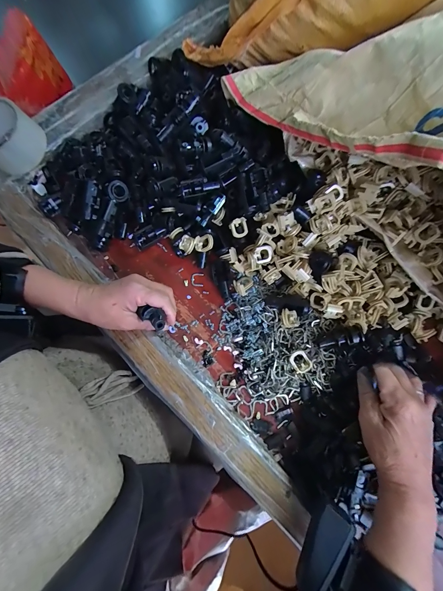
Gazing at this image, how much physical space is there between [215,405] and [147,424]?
85 mm

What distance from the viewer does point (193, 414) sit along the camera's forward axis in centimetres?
32.1

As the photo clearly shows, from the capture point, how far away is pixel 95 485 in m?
0.18

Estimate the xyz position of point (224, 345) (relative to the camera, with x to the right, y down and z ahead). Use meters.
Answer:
(0.005, 0.066, 0.356)

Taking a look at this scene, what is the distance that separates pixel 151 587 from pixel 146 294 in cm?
32.4

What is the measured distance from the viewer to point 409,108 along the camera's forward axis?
0.878 feet

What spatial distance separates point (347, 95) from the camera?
29.9 cm

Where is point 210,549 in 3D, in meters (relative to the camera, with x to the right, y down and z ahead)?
(-0.021, 0.489, 0.527)

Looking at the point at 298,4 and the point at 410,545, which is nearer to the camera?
the point at 410,545

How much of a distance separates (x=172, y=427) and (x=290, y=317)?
0.23 metres

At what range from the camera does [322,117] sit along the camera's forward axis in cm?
31.9

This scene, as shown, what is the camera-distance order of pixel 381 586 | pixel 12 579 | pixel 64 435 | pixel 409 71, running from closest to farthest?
1. pixel 12 579
2. pixel 64 435
3. pixel 381 586
4. pixel 409 71

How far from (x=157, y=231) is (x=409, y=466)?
1.249 feet

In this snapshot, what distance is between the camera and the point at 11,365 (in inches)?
7.45

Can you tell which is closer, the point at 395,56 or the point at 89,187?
the point at 395,56

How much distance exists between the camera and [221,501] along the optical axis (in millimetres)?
611

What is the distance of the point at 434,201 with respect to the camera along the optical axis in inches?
12.62

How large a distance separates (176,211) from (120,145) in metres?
0.13

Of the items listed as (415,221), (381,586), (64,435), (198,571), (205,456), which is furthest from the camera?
(198,571)

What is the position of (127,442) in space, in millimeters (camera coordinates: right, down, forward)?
(-102, 160, 296)

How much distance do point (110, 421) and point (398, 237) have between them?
15.82 inches

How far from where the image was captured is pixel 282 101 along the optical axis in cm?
33.7

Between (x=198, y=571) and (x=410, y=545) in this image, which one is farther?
(x=198, y=571)
